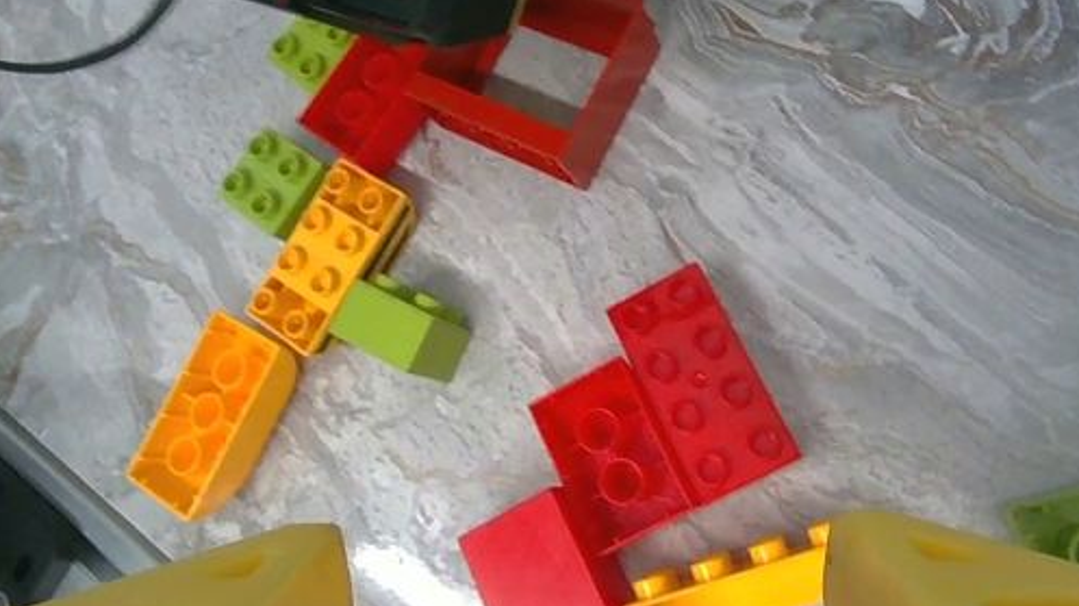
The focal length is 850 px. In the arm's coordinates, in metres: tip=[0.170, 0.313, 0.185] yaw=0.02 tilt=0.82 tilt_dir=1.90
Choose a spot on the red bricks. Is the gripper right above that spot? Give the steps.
Red bricks: at (661, 409)
Spot straight below the gripper: (758, 534)
Error right in the image ≈ -0.023 m
Error up in the image ≈ 0.034 m
Image right, in the arm's axes = (cos(yaw), sin(yaw)) = (cos(0.02), sin(0.02)) = (1.000, 0.020)
Image up, in the arm's axes = (-sin(yaw), cos(yaw)) = (-0.020, 1.000)
Move = error right · image right + error up · image up = -0.023 · (1.000, 0.020) + 0.034 · (-0.020, 1.000) = (-0.024, 0.034) m
Goal = tip + move = (0.170, 0.313) + (-0.024, 0.034) = (0.146, 0.347) m
Distance to move = √((-0.024)² + 0.034²) = 0.042 m
Lined up (within 0.02 m)? 0.042 ≥ 0.02, so no
